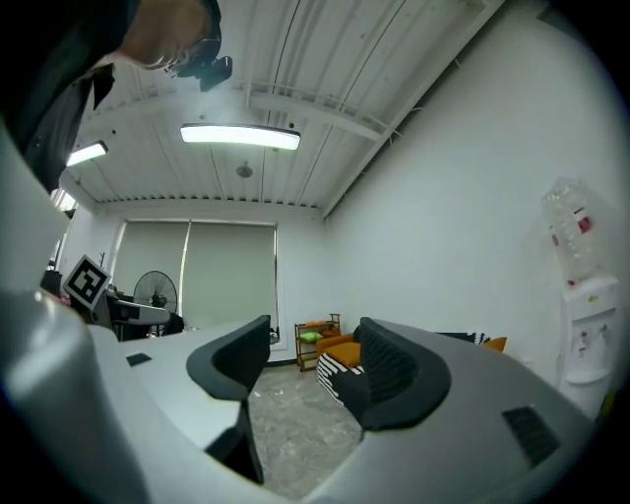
Quick one: depth of the surface at <412, 137>? Round it.
1.2 m
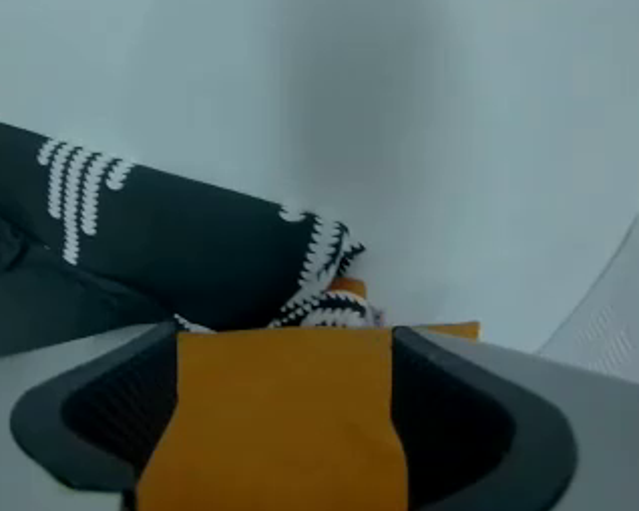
Quick one: depth of the surface at <416, 41>? Round it.
0.4 m
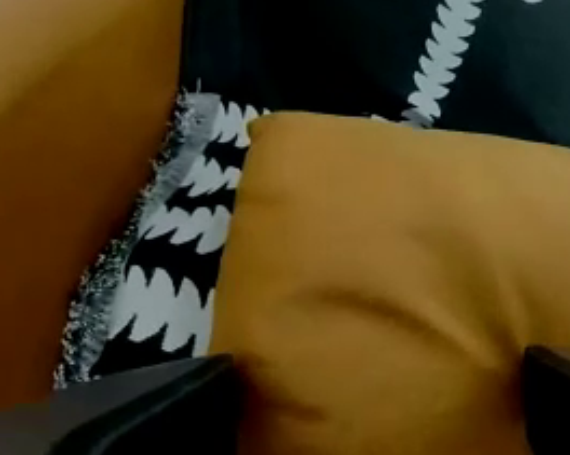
Quick one: depth of the surface at <482, 78>? Round it.
0.3 m
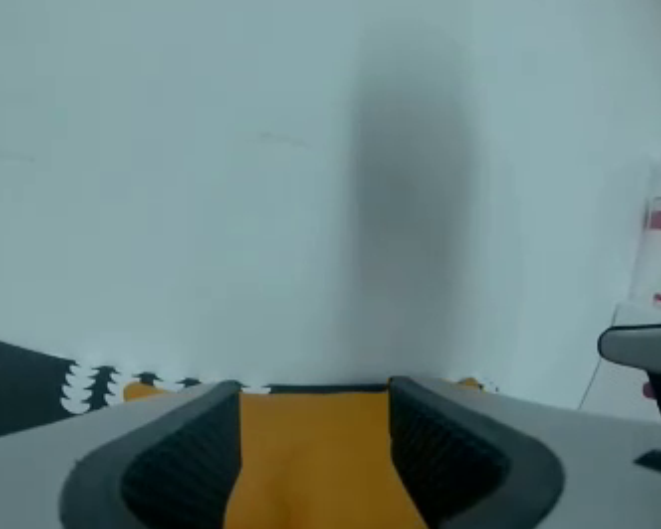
Quick one: depth of the surface at <218, 275>? Round it.
0.4 m
